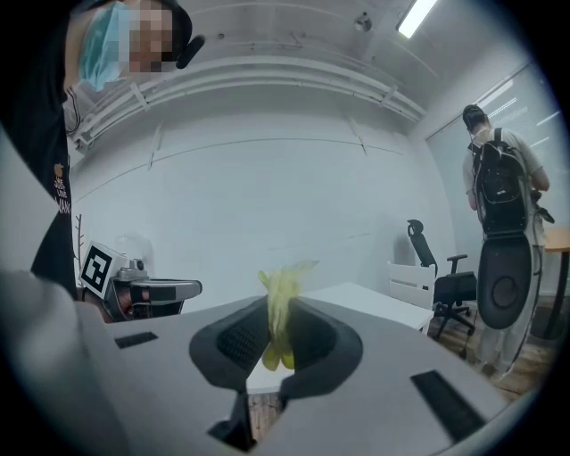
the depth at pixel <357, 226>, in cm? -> 122.4 cm
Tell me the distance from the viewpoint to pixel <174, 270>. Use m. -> 0.935 m
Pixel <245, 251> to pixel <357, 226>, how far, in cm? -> 105.3 cm
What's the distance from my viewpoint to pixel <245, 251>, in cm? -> 105.6 cm
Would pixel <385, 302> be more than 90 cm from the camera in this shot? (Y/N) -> N
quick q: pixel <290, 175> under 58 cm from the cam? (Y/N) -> N
